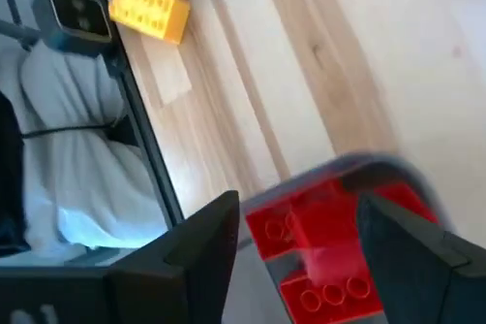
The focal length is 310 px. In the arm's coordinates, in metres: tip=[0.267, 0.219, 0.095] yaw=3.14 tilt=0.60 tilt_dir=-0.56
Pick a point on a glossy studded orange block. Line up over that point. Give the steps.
Glossy studded orange block: pixel (147, 9)
Where the gripper would land: (364, 173)
Error right in the image ≈ -0.154 m
Error up in the image ≈ 0.118 m
Image right, in the arm's axes = (cos(yaw), sin(yaw)) = (cos(3.14), sin(3.14)) = (-1.000, 0.002)
Image up, in the arm's axes = (-sin(yaw), cos(yaw)) = (-0.002, -1.000)
Move = error right * image right + error up * image up = -0.154 * (-1.000, 0.002) + 0.118 * (-0.002, -1.000) = (0.154, -0.118) m
Target = tip + move = (0.267, 0.219) + (0.154, -0.118) = (0.421, 0.101) m
Distance to move = sqrt(0.154^2 + (-0.118)^2) = 0.194 m
Lined up before the move (within 0.02 m)? 0.194 >= 0.02, so no
